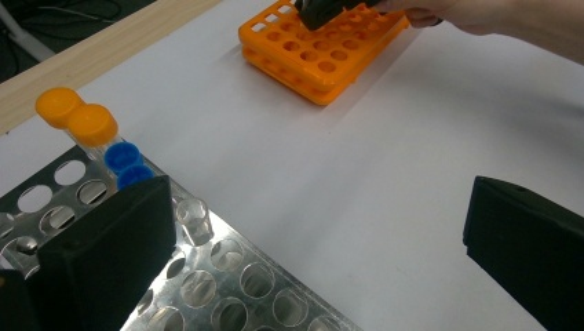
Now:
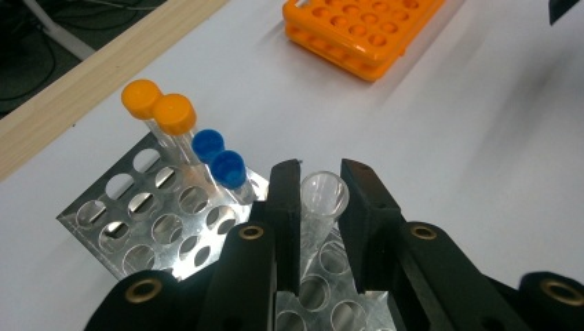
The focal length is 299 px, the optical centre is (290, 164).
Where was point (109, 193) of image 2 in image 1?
[23, 206]
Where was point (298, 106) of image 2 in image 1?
[248, 126]
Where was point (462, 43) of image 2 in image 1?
[411, 75]
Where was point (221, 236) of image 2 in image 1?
hidden
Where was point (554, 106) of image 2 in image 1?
[490, 139]
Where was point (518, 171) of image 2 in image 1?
[456, 199]
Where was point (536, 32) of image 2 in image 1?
[477, 70]
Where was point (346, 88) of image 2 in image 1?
[298, 111]
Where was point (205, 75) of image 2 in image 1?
[158, 90]
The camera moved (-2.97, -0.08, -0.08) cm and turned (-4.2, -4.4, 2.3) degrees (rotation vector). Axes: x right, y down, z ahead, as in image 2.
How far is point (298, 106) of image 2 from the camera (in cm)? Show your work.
In image 1: (248, 126)
Lens distortion: small
Corrected for the turn = (248, 126) rotated by (4.2, 4.4, -2.3) degrees = (269, 105)
Shift in x = 269 − 298 = -29 px
Pixels from centre = 269 − 290 = -21 px
Depth = (focal length × move right − pixels from centre × move ahead) / shift = (299 × (-2.97) − (-21) × (-0.08)) / (-29) = (-888.03 − 1.68) / (-29) = -889.71 / (-29) = 30.7 cm
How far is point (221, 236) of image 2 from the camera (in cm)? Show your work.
In image 1: hidden, so can't triangulate
Estimated depth ≈ 18.0 cm
